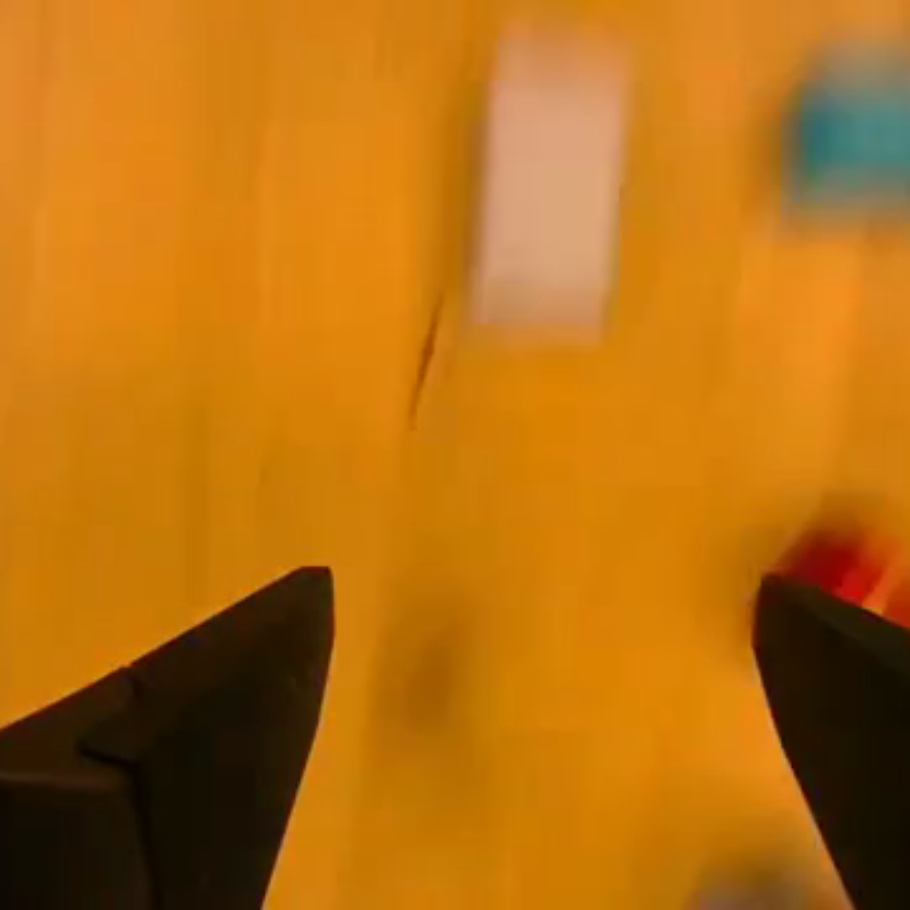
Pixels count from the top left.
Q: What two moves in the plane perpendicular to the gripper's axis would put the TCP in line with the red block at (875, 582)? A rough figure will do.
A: Right 11 centimeters / down 6 centimeters
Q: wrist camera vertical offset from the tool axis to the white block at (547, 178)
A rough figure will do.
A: Up 5 centimeters
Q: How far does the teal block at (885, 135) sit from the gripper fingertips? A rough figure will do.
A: ~22 centimeters
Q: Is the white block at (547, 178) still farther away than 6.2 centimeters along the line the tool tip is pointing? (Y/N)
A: Y
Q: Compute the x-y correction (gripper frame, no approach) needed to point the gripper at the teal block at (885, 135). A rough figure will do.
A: Right 12 centimeters / up 6 centimeters
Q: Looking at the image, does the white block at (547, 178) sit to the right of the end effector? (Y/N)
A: Y
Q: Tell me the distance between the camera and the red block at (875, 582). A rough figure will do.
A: ~24 centimeters
